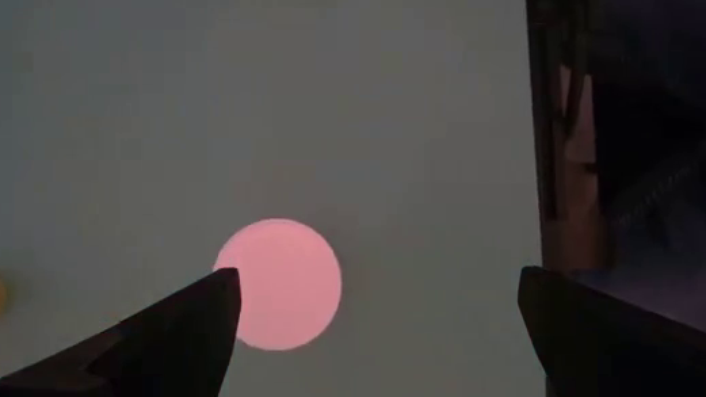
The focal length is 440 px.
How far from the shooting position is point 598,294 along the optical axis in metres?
0.087

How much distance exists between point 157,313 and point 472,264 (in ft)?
0.560

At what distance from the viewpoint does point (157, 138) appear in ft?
0.712

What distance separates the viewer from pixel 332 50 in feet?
0.743

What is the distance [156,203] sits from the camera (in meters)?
0.214

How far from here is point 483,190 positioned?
223 millimetres

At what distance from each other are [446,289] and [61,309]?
0.188 meters

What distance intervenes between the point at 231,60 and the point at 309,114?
4.9 centimetres

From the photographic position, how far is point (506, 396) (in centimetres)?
21.5

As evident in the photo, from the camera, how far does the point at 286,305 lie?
0.152m

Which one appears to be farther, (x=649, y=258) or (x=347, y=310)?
(x=649, y=258)

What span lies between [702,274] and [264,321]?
1.513 feet

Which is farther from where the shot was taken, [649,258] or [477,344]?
[649,258]

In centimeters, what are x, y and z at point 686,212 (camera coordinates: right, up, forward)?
(32.1, -1.3, 42.7)

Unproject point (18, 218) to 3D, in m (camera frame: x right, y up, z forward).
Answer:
(-0.164, -0.010, 0.208)

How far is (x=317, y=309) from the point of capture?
0.152 m

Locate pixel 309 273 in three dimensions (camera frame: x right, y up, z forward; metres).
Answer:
(-0.015, -0.026, 0.155)

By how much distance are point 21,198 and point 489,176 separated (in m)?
0.233

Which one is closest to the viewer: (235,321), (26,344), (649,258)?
(235,321)

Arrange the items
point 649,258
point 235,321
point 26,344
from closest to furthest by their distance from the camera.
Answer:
point 235,321
point 26,344
point 649,258

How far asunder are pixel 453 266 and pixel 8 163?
0.741ft

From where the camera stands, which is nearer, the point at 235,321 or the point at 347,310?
the point at 235,321

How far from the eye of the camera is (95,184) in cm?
21.3
